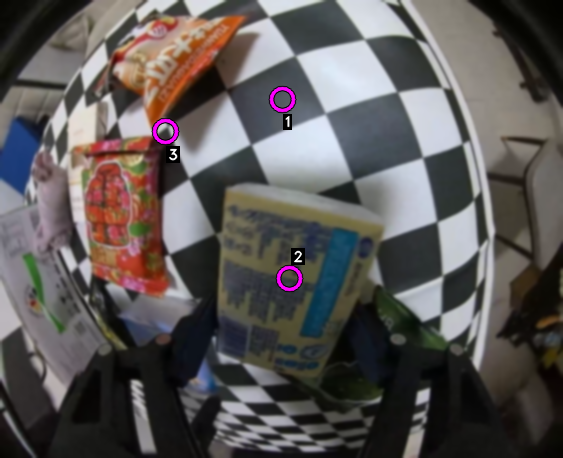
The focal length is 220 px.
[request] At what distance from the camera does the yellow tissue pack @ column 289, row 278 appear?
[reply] 7.9 cm.
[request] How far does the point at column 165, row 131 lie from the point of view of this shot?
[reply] 10.7 cm.
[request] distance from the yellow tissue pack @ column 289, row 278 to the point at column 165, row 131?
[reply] 11.2 cm.
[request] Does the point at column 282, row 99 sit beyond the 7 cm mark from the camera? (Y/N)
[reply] Y.
